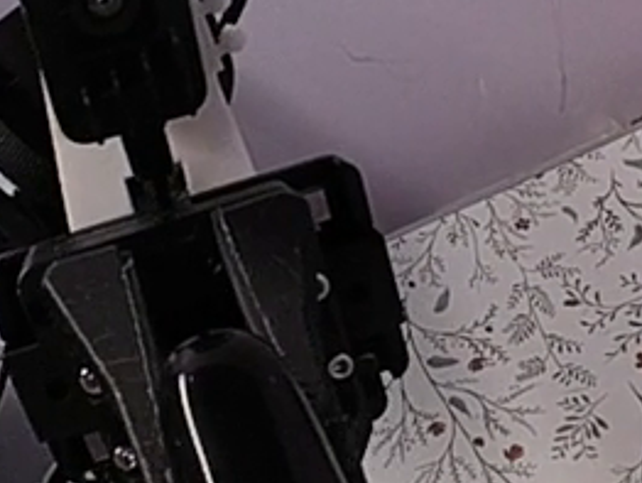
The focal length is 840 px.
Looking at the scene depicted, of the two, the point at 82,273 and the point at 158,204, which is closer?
the point at 82,273

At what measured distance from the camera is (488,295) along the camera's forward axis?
1.988 ft

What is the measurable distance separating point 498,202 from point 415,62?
139 millimetres

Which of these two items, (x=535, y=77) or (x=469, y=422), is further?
(x=535, y=77)

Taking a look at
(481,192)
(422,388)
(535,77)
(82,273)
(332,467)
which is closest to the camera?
(332,467)

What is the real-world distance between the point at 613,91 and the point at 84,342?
688 millimetres

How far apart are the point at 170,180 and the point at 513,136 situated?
593 millimetres

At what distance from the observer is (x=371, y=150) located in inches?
29.03

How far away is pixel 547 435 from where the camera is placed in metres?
0.491

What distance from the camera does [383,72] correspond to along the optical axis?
0.699 m

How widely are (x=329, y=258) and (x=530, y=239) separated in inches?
17.87

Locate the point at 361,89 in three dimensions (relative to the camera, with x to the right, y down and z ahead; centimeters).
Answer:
(3.4, -12.9, 70.4)

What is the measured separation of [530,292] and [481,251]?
2.73 inches

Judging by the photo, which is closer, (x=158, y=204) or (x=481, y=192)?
(x=158, y=204)

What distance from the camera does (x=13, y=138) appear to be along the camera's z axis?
0.848 ft

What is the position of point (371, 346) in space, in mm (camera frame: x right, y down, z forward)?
(13, 28, 218)

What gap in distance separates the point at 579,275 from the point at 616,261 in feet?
0.095

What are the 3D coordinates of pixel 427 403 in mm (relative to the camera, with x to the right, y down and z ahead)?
(69, 109, 550)

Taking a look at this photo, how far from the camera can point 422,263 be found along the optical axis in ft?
2.168

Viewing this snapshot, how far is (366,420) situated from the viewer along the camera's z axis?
199mm

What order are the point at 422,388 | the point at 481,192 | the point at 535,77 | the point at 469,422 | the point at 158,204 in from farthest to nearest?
the point at 481,192, the point at 535,77, the point at 422,388, the point at 469,422, the point at 158,204

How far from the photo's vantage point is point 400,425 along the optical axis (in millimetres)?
545

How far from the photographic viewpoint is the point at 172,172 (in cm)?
21.0
